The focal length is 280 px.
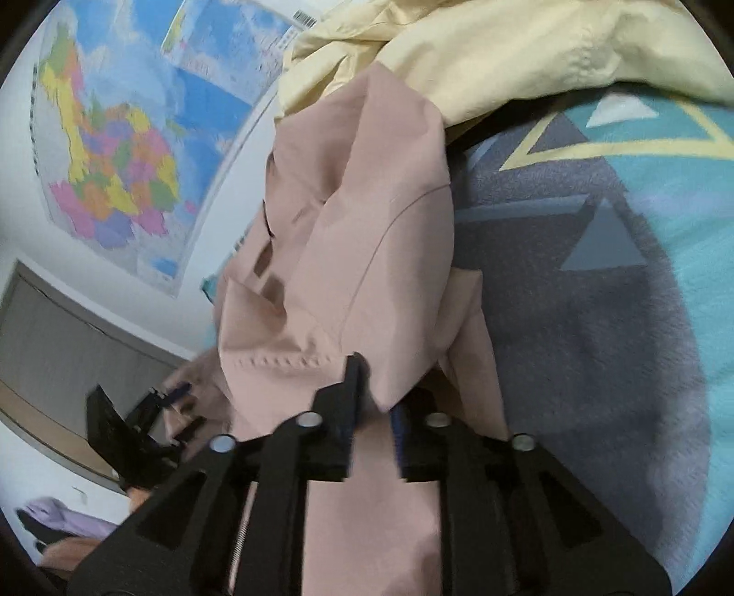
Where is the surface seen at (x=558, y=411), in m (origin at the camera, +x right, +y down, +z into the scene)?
(0.066, 0.039, 0.077)

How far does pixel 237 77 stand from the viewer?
250 mm

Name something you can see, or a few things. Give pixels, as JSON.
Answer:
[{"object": "cream-yellow garment", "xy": [504, 51]}, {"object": "bedspread", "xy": [597, 275]}, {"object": "coloured map", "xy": [114, 137]}, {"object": "jacket", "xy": [357, 238]}]

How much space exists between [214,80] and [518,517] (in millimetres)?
465

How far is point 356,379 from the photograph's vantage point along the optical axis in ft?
0.33

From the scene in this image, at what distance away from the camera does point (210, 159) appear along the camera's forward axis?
36.5 cm

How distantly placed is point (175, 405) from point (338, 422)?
13.20 inches

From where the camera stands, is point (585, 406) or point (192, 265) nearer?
point (585, 406)

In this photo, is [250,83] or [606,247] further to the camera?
[250,83]

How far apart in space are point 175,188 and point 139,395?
4.400 feet

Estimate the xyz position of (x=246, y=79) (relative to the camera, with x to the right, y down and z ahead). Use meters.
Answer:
(-0.156, -0.280, 0.253)

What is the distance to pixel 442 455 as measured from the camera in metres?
0.07

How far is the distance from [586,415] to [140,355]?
5.851 feet

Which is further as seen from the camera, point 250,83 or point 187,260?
point 187,260

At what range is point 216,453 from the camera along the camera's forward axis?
2.46 inches

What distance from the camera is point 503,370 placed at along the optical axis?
10.0 centimetres

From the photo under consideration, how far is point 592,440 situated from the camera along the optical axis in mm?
62

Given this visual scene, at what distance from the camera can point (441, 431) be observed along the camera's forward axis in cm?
7.3
